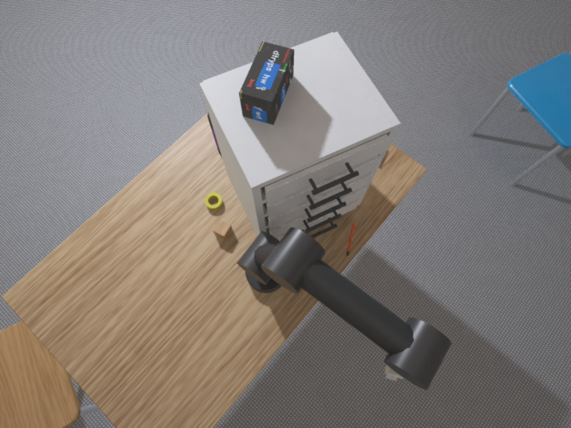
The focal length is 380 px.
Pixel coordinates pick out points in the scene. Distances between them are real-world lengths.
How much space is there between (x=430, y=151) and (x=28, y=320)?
6.895ft

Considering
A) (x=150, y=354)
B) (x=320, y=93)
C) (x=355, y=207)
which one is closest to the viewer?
(x=320, y=93)

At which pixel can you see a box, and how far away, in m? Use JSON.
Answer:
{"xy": [267, 83], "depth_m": 0.717}

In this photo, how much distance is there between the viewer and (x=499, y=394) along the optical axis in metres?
1.811

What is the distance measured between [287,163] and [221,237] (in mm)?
467

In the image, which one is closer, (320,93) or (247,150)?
(247,150)

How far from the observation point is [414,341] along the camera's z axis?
2.302 feet

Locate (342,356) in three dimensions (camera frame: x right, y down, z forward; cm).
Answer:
(28.2, 69.8, 186.8)

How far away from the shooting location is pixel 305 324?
1919 mm

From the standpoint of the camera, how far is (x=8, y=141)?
2283 millimetres

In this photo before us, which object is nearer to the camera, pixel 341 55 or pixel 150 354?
pixel 341 55

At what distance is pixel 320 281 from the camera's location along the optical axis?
0.716 m

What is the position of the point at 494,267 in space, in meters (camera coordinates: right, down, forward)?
(1.111, 0.283, 2.028)

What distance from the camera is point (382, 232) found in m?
2.092

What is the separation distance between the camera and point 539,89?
1.875 m

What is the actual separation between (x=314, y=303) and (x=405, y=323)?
15.12 inches

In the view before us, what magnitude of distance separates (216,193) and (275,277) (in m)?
0.507

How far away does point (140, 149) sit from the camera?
2.269 metres
